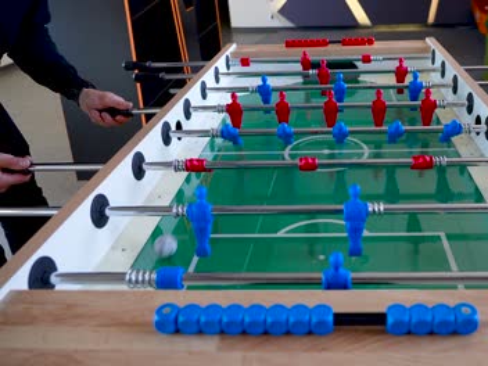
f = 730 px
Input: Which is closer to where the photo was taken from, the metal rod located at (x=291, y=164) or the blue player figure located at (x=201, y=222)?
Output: the blue player figure
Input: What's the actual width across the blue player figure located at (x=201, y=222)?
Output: 0.033 meters
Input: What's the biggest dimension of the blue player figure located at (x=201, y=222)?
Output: 0.111 meters
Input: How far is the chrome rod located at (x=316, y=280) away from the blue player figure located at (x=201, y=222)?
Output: 0.237 meters
